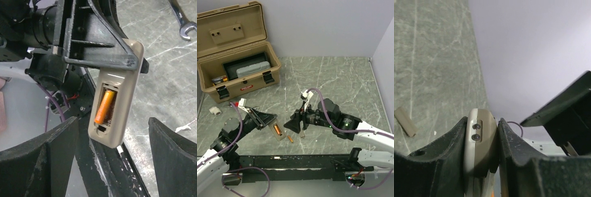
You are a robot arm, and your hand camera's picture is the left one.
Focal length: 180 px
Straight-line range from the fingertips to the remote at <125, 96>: 6.0cm.
